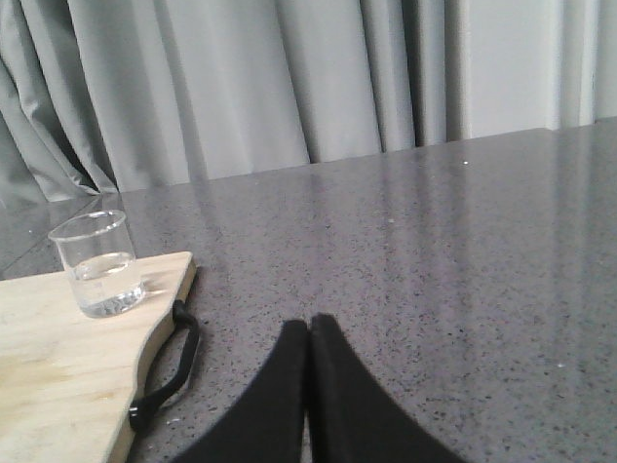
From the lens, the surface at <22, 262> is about 20 in away.
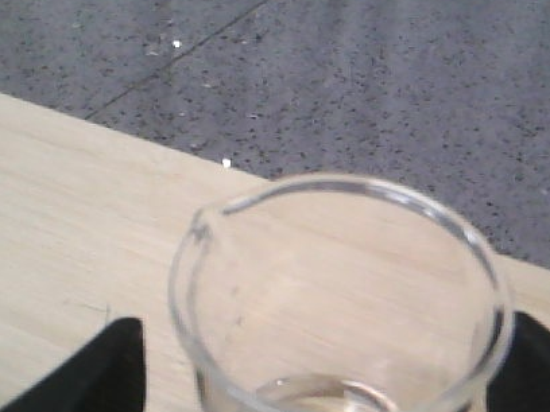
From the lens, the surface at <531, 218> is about 9 in away.
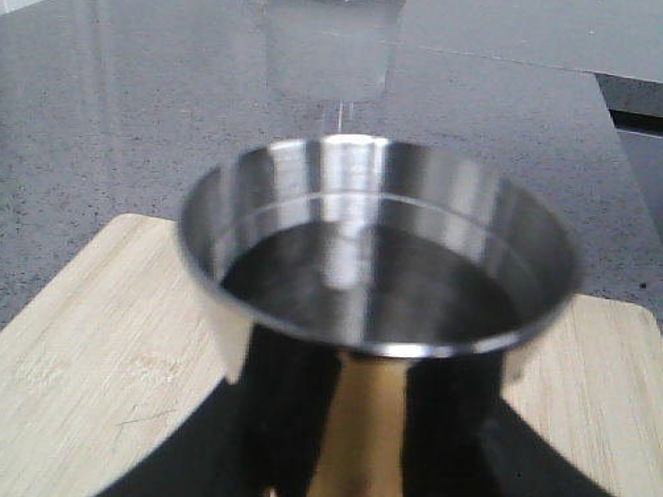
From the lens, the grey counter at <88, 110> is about 20 in away.
